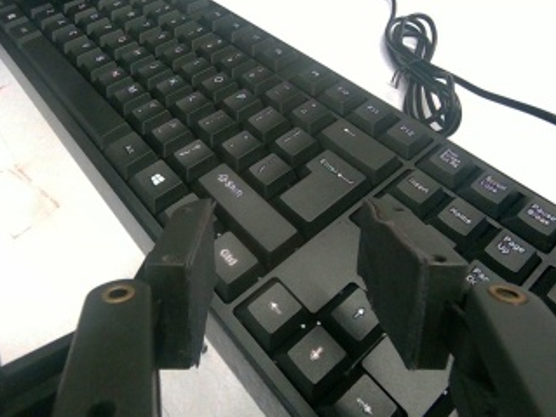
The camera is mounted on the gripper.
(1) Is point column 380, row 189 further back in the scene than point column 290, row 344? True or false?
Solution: true
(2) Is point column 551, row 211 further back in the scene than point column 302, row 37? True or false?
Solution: false
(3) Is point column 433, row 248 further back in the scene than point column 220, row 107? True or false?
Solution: false
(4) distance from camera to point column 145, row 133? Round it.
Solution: 17 centimeters
